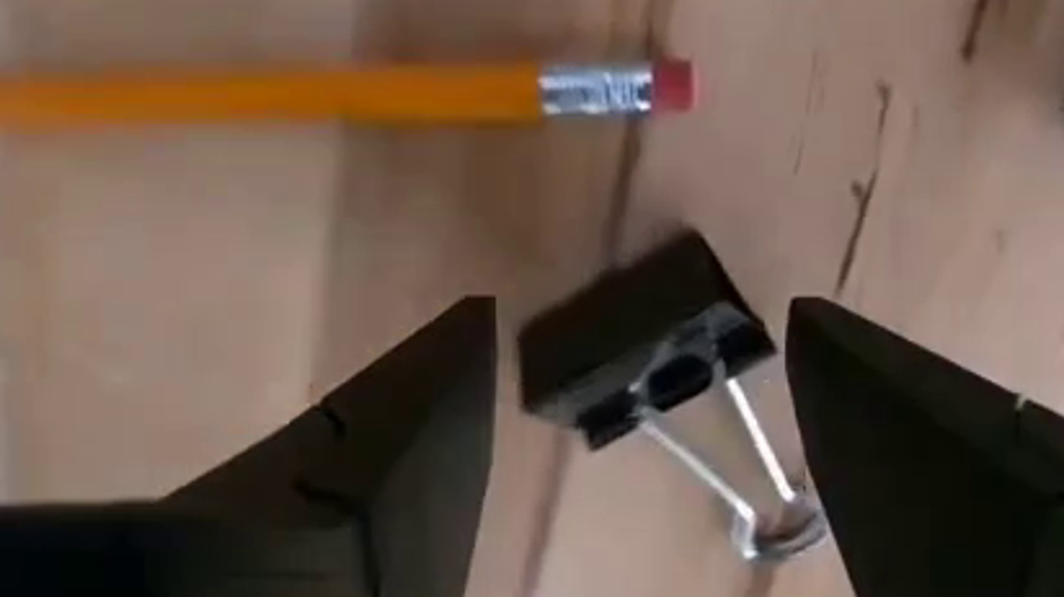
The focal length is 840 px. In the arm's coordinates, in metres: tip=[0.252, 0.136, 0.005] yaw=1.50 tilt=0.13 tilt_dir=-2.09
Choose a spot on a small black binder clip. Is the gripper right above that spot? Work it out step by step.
Small black binder clip: at (641, 357)
Where the gripper would land: (655, 307)
Error right in the image ≈ -0.001 m
Error up in the image ≈ -0.007 m
Image right, in the arm's axes = (cos(yaw), sin(yaw)) = (cos(1.50), sin(1.50)) = (0.071, 0.997)
Image up, in the arm's axes = (-sin(yaw), cos(yaw)) = (-0.997, 0.071)
Move = error right × image right + error up × image up = -0.001 × (0.071, 0.997) + (-0.007) × (-0.997, 0.071) = (0.007, -0.001) m
New position = tip + move = (0.252, 0.136) + (0.007, -0.001) = (0.259, 0.135) m
Distance to move = √(0.007² + (-0.001)²) = 0.007 m
Lined up (within 0.02 m)? 0.007 < 0.02, so yes
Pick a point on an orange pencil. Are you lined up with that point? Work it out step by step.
Orange pencil: at (200, 96)
Where the gripper would land: (655, 307)
Error right in the image ≈ -0.063 m
Error up in the image ≈ 0.028 m
Image right, in the arm's axes = (cos(yaw), sin(yaw)) = (cos(1.50), sin(1.50)) = (0.071, 0.997)
Image up, in the arm's axes = (-sin(yaw), cos(yaw)) = (-0.997, 0.071)
Move = error right × image right + error up × image up = -0.063 × (0.071, 0.997) + 0.028 × (-0.997, 0.071) = (-0.032, -0.061) m
New position = tip + move = (0.252, 0.136) + (-0.032, -0.061) = (0.220, 0.075) m
Distance to move = √((-0.032)² + (-0.061)²) = 0.069 m
Lined up (within 0.02 m)? 0.069 ≥ 0.02, so no
